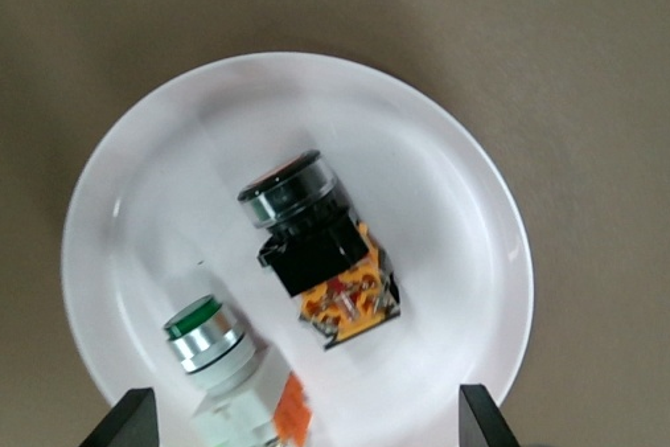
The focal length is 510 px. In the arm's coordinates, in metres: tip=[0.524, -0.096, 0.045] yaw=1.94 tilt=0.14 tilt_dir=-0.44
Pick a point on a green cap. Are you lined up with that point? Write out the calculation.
Green cap: pixel (201, 311)
Going straight down, the gripper lands at: (319, 351)
Offset right in the picture ≈ -0.045 m
Offset up in the picture ≈ 0.013 m
Picture right, in the arm's axes = (cos(yaw), sin(yaw)) = (cos(1.94), sin(1.94)) = (-0.361, 0.933)
Picture up, in the arm's axes = (-sin(yaw), cos(yaw)) = (-0.933, -0.361)
Move = offset right × picture right + offset up × picture up = -0.045 × (-0.361, 0.933) + 0.013 × (-0.933, -0.361) = (0.004, -0.047) m
Target = tip + move = (0.524, -0.096) + (0.004, -0.047) = (0.528, -0.143) m
Distance to move = √(0.004² + (-0.047)²) = 0.047 m
Lined up (within 0.02 m)? 0.047 ≥ 0.02, so no
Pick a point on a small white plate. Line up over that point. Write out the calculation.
Small white plate: pixel (160, 233)
Going straight down, the gripper lands at: (319, 351)
Offset right in the picture ≈ -0.069 m
Offset up in the picture ≈ 0.038 m
Picture right, in the arm's axes = (cos(yaw), sin(yaw)) = (cos(1.94), sin(1.94)) = (-0.361, 0.933)
Picture up, in the arm's axes = (-sin(yaw), cos(yaw)) = (-0.933, -0.361)
Move = offset right × picture right + offset up × picture up = -0.069 × (-0.361, 0.933) + 0.038 × (-0.933, -0.361) = (-0.011, -0.078) m
Target = tip + move = (0.524, -0.096) + (-0.011, -0.078) = (0.513, -0.174) m
Distance to move = √((-0.011)² + (-0.078)²) = 0.079 m
Lined up before moving (within 0.02 m)? 0.079 ≥ 0.02, so no
